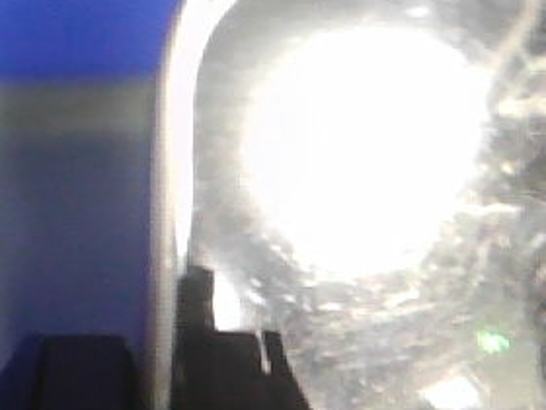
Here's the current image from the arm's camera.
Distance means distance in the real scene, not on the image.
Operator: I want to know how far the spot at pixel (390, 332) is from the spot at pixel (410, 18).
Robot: Approximately 5.2 cm.
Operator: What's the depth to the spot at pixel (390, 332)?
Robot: Approximately 16.5 cm.
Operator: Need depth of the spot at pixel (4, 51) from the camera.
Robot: Approximately 31.3 cm.
